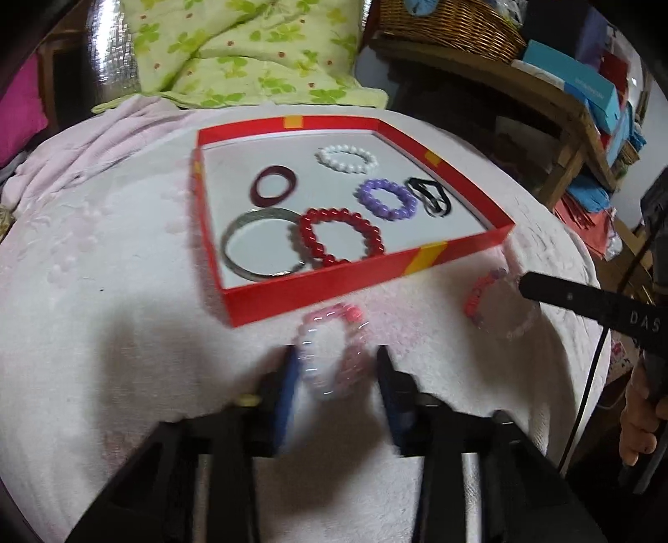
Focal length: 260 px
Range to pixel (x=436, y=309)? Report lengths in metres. 0.159 m
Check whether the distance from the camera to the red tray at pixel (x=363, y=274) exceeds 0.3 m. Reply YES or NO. NO
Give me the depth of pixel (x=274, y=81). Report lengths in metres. 0.523 m
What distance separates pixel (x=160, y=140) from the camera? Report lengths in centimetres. 31.8 cm
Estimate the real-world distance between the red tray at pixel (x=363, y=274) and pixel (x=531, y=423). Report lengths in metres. 0.156 m
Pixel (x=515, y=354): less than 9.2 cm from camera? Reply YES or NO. NO
